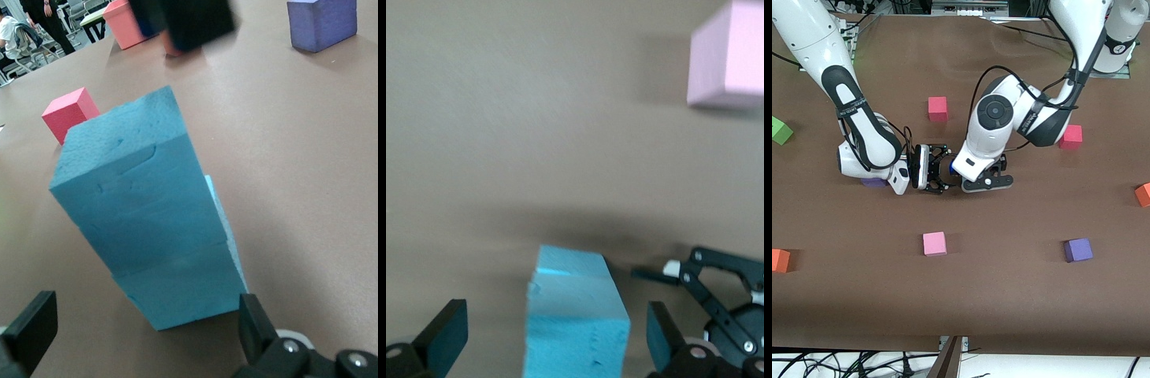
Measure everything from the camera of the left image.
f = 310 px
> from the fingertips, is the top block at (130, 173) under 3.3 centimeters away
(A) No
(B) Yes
A
